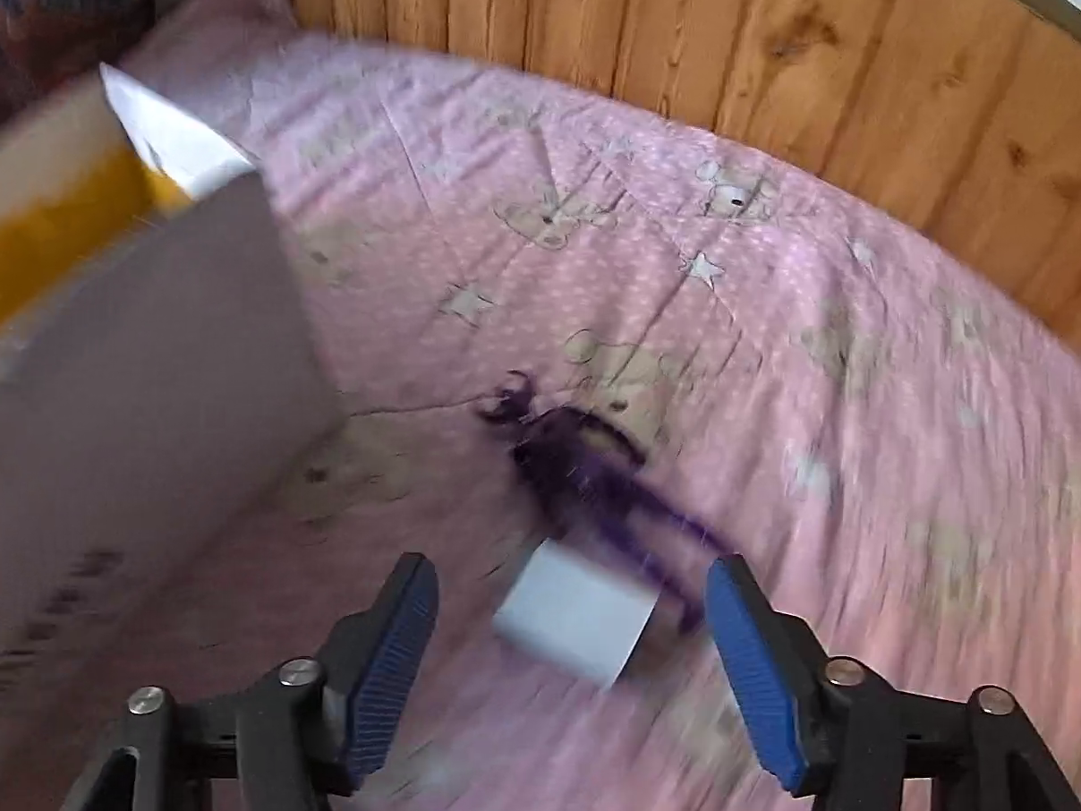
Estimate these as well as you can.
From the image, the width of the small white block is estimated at 4.6 cm.
